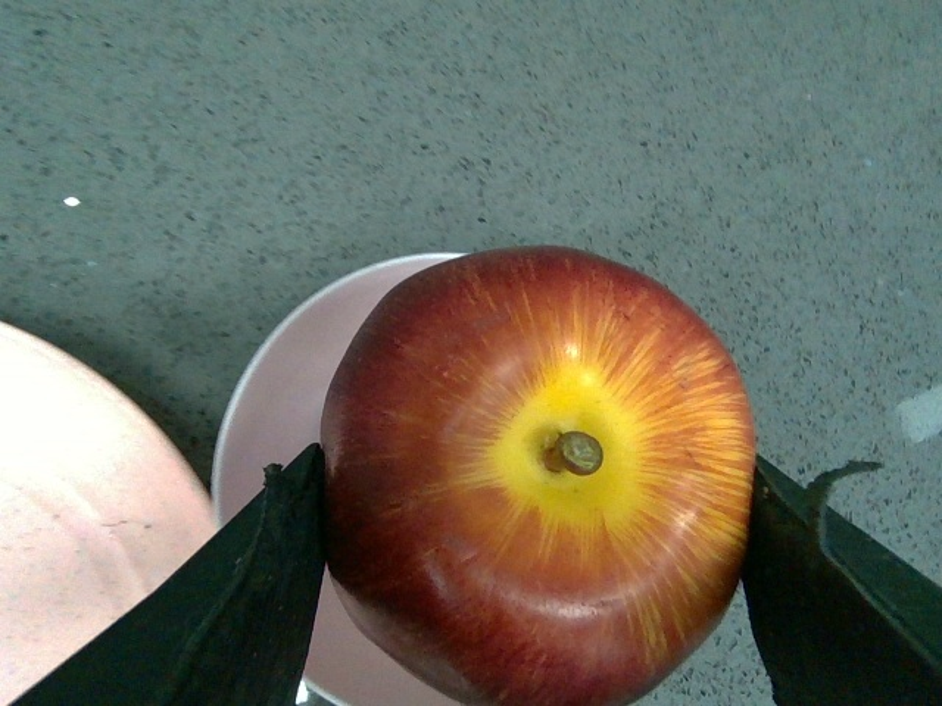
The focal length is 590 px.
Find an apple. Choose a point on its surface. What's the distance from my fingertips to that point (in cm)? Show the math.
Where the fingertips would meet: pixel (529, 468), depth: about 10.2 cm
Apple: pixel (537, 437), depth: about 8.3 cm
Ahead = object depth - fingertip depth = 8.3 - 10.2 = -1.9 cm
Right of the fingertips: about -0.1 cm
Down from the fingertips: about -0.8 cm
Total distance = sqrt(ahead^2 + right^2 + down^2) = sqrt((-1.9)^2 + (-0.1)^2 + (-0.8)^2) = 2.1 cm
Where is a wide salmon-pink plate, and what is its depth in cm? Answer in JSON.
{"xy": [270, 405], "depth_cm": 14.9}
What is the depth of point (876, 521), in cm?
21.8
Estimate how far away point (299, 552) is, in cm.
8.4
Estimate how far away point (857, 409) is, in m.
0.230
